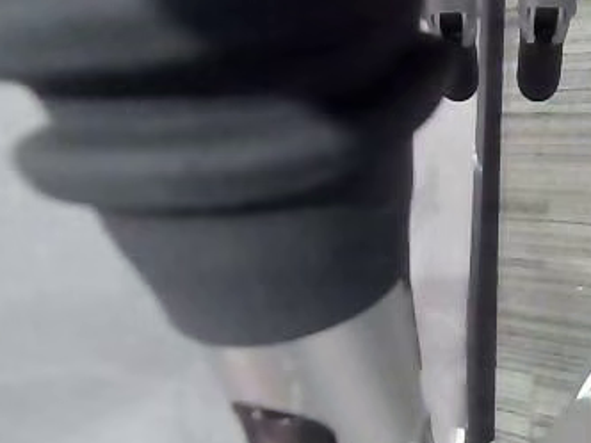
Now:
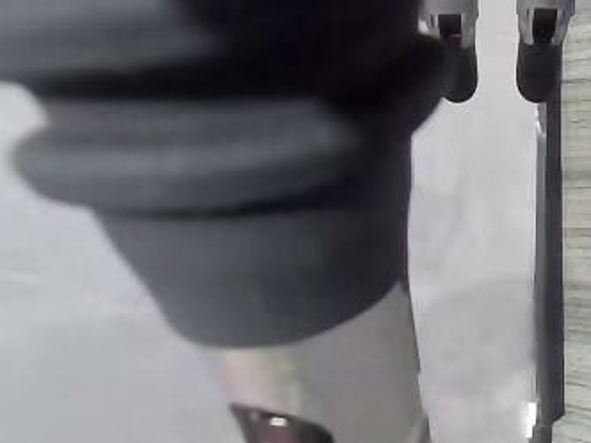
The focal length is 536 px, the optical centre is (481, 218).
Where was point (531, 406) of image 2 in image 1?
[460, 432]
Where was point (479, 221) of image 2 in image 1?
hidden
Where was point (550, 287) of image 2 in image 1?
[484, 315]
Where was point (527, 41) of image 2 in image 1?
on the gripper
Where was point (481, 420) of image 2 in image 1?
out of view
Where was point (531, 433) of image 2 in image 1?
out of view
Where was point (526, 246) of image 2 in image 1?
[455, 280]
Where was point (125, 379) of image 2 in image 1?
out of view
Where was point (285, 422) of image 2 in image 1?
on the gripper
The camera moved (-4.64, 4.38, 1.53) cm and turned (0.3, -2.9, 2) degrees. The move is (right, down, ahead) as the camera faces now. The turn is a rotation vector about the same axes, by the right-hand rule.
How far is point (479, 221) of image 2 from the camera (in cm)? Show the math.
In image 1: hidden, so can't triangulate
Depth ~ 51.9 cm
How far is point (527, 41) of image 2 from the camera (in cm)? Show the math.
In image 1: it moves with the camera, so can't triangulate
Depth ~ 17.4 cm
